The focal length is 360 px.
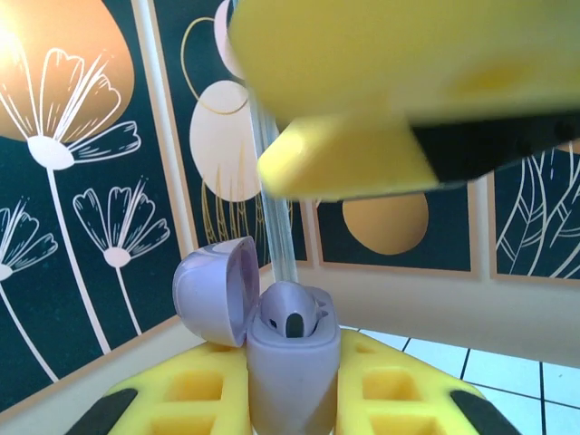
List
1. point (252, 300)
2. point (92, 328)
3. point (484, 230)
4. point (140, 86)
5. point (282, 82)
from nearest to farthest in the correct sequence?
point (282, 82)
point (252, 300)
point (92, 328)
point (140, 86)
point (484, 230)

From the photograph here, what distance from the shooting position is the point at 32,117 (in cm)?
45.1

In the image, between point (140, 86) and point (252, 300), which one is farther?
point (140, 86)

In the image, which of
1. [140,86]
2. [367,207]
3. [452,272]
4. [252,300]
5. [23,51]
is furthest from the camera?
[367,207]

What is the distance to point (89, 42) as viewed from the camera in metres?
0.51

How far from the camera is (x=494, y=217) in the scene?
61.2 cm

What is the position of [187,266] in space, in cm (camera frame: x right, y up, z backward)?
(-2.2, -1.0, -7.7)

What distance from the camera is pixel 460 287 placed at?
667mm

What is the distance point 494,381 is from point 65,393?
0.61 meters

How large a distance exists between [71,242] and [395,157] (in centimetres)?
50.3

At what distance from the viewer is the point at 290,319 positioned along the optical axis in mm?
72

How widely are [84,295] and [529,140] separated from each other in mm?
552

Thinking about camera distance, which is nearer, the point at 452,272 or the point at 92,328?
the point at 92,328

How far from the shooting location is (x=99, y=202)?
20.58 inches

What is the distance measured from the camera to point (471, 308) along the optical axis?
0.66 m

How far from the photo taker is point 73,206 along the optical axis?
1.618 ft

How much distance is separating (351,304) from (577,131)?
0.75 m

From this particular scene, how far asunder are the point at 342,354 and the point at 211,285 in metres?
0.03

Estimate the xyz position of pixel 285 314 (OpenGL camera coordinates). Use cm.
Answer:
(0.0, -1.9, -7.3)

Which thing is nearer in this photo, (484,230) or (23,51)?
(23,51)

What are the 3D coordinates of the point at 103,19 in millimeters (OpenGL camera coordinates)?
(-274, 297, -527)

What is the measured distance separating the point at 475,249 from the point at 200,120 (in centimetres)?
55.9

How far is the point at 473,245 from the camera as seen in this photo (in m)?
0.64
